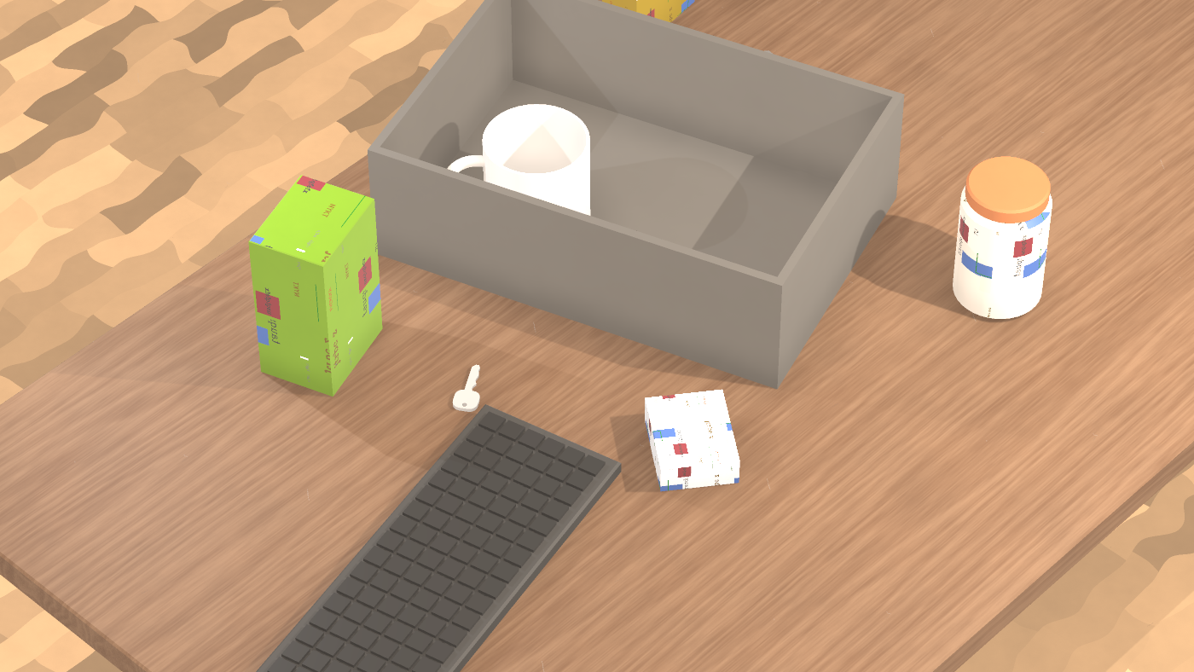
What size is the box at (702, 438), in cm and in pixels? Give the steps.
Actual size ≈ 6.8 cm
Edge pixels: (650, 444), (733, 435)
Size in pixels = sqrt((733 - 650)^2 + (444 - 435)^2) = 83 px
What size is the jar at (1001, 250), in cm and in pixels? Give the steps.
Actual size ≈ 14.0 cm
Edge pixels: (995, 318), (1010, 157)
Size in pixels = sqrt((1010 - 995)^2 + (318 - 157)^2) = 162 px
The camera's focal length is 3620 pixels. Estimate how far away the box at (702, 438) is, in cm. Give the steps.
Distance from the camera = focal length * actual size / size in pixels = 3620 * 6.8 / 83 = 296.6 cm
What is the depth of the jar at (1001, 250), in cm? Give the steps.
Distance from the camera = focal length * actual size / size in pixels = 3620 * 14.0 / 162 = 312.8 cm
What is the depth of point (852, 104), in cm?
311.2
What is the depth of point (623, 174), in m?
3.191
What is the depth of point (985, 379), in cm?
301.6
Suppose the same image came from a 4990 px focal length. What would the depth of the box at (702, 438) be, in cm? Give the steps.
Distance from the camera = focal length * actual size / size in pixels = 4990 * 6.8 / 83 = 408.8 cm
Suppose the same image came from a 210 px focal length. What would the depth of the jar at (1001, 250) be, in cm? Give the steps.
Distance from the camera = focal length * actual size / size in pixels = 210 * 14.0 / 162 = 18.1 cm
